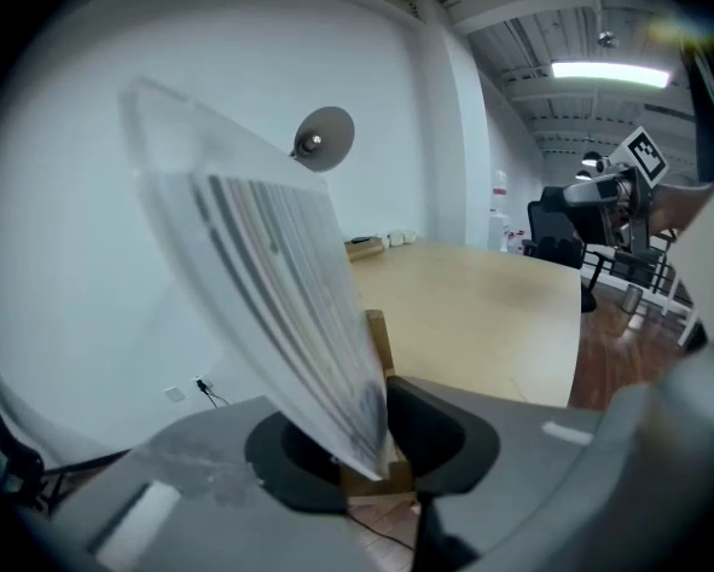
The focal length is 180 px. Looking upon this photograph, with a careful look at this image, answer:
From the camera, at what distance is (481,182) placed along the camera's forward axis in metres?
1.154

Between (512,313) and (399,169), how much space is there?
3.393 ft

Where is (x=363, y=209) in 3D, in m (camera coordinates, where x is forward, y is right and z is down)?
(0.972, 0.033, -0.425)

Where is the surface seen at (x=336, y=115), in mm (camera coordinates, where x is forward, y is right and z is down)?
(282, -43, -337)

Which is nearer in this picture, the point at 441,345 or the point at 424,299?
the point at 441,345

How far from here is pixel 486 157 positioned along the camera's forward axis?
1.116 m

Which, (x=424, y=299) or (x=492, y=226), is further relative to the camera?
(x=492, y=226)

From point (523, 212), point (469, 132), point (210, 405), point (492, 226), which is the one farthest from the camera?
point (523, 212)

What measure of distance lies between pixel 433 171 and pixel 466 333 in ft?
4.275

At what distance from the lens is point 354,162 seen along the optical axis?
855 mm

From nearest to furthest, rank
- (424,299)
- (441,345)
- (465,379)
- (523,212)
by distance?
1. (465,379)
2. (441,345)
3. (424,299)
4. (523,212)

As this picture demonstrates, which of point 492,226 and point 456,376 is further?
point 492,226

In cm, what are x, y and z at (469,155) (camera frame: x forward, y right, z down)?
(99.7, 78.6, -92.2)

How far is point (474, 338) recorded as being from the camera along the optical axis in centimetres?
32.8

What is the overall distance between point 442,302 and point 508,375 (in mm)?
252

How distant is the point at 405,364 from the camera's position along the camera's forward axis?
307 millimetres

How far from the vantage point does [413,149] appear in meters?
1.018

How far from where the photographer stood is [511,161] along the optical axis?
6.438 feet

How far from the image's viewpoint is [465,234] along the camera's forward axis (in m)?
1.208

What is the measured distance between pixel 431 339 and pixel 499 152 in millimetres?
2873

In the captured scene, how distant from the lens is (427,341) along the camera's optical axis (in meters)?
0.348

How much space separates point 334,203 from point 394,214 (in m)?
0.420

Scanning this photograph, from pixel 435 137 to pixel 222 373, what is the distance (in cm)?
203.4
